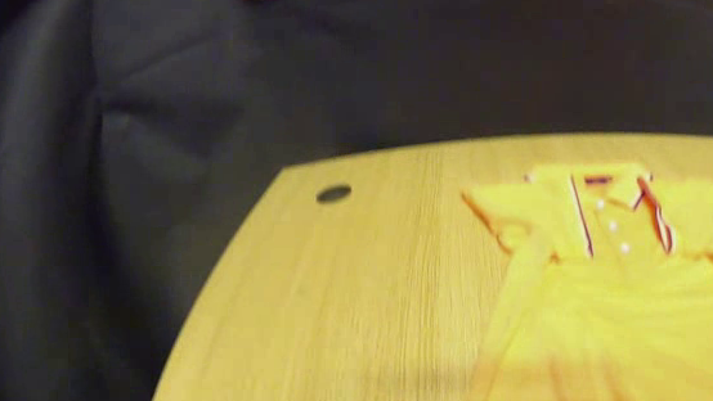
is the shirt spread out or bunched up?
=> it's spread out flat on the table.
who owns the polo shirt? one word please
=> unknown
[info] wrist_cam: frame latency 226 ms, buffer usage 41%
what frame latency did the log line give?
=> the log gives a frame latency of 226 ms.
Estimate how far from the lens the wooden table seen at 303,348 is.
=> Approximately 0.317 metres
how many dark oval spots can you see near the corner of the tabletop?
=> there's just one dark oval spot.
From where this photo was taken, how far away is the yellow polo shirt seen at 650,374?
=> Approximately 0.186 metres
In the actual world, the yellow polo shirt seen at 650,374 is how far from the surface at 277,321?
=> Approximately 0.311 metres
